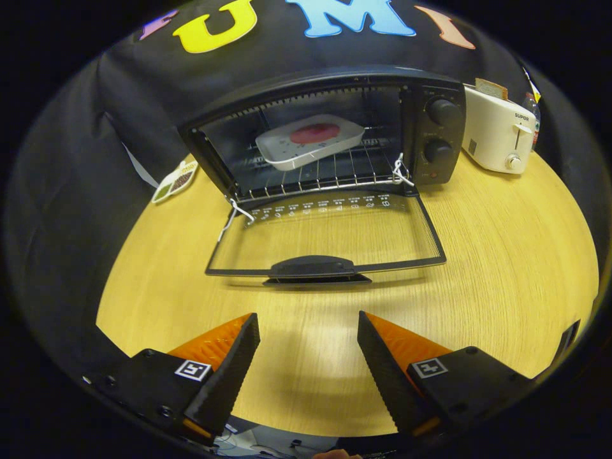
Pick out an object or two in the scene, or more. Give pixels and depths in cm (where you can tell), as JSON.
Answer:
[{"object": "wooden table", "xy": [503, 254]}, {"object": "toaster oven door", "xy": [324, 239], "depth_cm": 24.6}]

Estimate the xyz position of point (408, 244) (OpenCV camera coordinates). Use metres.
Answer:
(0.117, 0.019, 0.214)

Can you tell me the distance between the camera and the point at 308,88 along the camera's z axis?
0.472 ft

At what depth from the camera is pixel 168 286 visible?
0.253 metres

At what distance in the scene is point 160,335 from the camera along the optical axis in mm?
197

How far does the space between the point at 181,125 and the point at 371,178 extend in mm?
237

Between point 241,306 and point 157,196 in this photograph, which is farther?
point 157,196

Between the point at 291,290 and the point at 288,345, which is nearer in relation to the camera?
the point at 288,345

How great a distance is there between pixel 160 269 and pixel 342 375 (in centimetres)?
32.9

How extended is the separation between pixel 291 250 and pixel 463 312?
0.214m

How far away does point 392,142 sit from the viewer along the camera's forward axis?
23.1 cm

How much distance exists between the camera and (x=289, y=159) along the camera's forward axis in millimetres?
251

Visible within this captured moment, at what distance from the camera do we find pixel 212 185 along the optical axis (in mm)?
410

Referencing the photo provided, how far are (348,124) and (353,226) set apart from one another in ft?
0.639

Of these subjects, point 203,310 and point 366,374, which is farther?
point 203,310

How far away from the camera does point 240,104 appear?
0.157 metres

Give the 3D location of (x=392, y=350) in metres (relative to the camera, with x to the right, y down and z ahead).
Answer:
(0.045, 0.073, 0.082)

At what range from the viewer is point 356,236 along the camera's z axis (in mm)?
238
